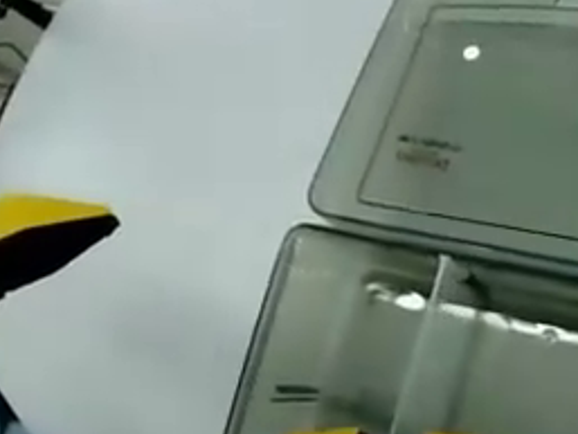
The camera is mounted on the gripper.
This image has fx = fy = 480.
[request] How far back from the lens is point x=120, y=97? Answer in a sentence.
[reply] It's roughly 0.359 meters from the lens.
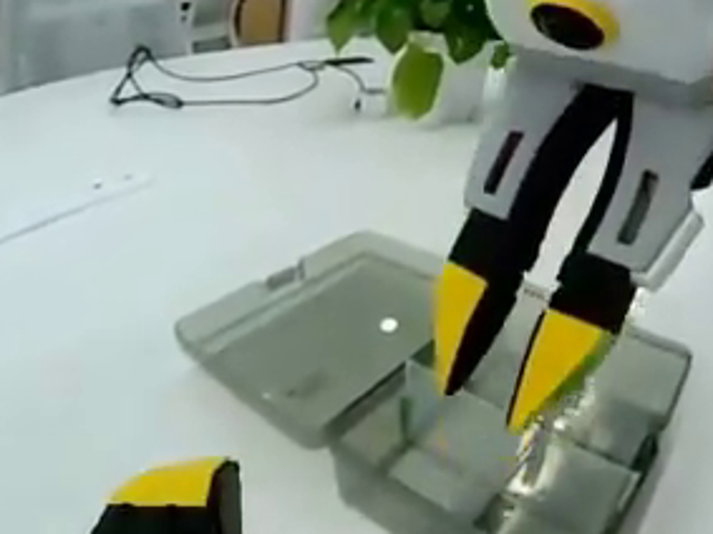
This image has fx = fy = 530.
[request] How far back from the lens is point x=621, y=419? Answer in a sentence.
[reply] It's roughly 0.259 meters from the lens.
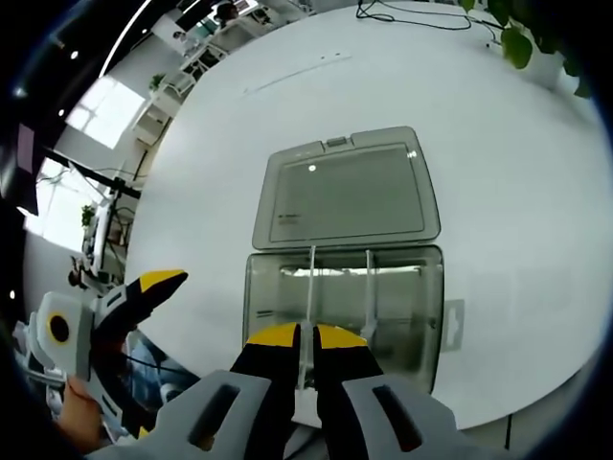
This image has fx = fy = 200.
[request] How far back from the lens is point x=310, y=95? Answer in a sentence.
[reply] It's roughly 0.276 meters from the lens.
